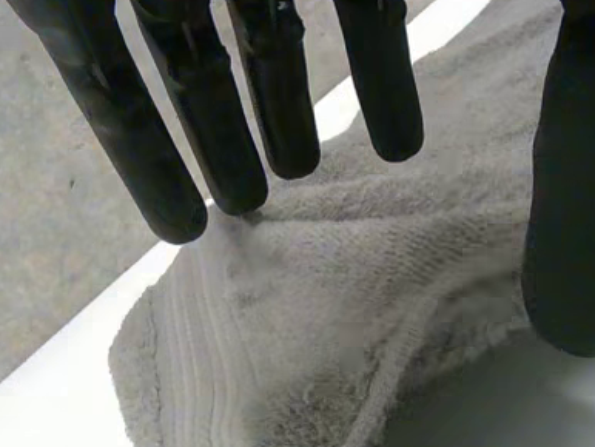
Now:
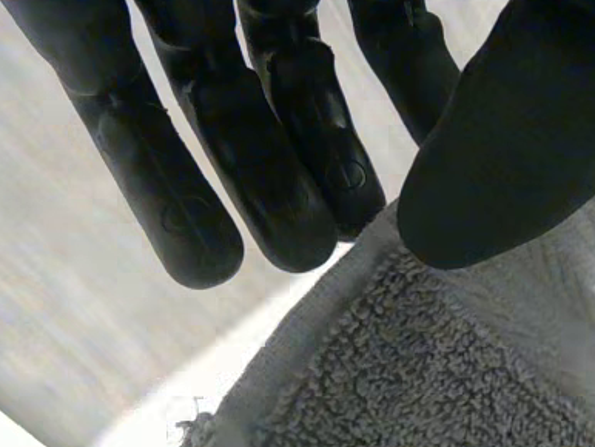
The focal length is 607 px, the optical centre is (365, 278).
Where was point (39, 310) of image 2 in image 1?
out of view
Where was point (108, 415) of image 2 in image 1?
out of view
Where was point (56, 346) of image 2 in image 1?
out of view
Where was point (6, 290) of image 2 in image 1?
out of view
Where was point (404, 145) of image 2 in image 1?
hidden
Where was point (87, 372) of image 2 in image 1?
out of view
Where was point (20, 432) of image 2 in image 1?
out of view
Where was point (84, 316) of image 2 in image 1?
out of view
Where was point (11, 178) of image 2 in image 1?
out of view
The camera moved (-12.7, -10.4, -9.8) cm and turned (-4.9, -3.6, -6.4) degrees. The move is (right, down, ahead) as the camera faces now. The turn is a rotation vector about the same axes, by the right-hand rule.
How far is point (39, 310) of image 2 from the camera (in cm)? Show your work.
Match in image 1: out of view, so can't triangulate
Estimated depth ≈ 64.3 cm
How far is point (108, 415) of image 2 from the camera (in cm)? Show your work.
Match in image 1: out of view, so can't triangulate
Estimated depth ≈ 70.7 cm
